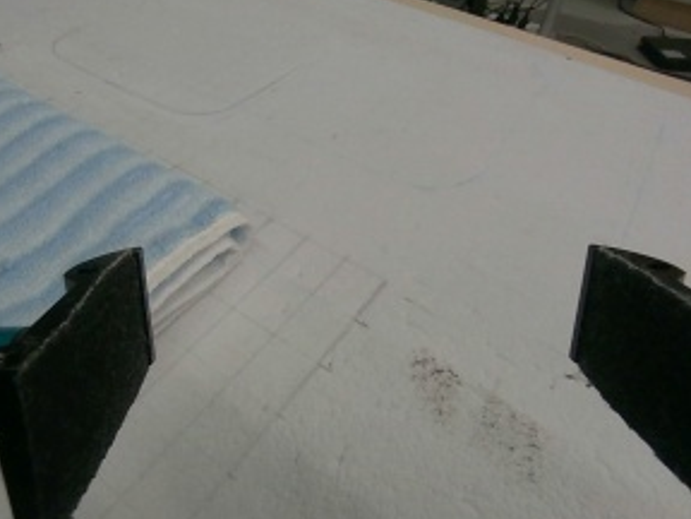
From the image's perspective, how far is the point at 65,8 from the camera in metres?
0.357

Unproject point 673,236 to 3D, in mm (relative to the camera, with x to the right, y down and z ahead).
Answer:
(150, -11, 250)

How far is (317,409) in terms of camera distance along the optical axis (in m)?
0.170

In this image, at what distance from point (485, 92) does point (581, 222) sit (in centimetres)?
11.8

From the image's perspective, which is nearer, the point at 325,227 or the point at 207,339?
the point at 207,339

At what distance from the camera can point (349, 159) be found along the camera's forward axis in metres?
0.265

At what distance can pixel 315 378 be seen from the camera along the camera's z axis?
0.177 meters

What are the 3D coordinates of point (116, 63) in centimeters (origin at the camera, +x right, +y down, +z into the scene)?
(-14.1, -12.1, 30.9)

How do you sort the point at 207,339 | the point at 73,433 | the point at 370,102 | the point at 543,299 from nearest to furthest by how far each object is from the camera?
the point at 73,433 → the point at 207,339 → the point at 543,299 → the point at 370,102

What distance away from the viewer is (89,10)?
356 mm

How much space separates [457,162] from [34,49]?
26.9 cm

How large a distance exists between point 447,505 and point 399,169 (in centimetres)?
16.0

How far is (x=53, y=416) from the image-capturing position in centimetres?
6.6

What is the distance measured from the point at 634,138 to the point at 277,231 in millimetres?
217

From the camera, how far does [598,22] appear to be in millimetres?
2112

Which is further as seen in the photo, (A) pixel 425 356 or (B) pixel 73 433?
(A) pixel 425 356

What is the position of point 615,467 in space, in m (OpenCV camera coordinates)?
(0.084, 0.065, 0.169)

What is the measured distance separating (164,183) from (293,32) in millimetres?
195

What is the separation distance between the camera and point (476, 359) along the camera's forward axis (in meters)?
0.191

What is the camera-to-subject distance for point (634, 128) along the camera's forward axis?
315 mm

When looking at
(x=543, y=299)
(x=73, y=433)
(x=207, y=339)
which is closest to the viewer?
(x=73, y=433)

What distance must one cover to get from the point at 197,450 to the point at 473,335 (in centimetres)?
10.6
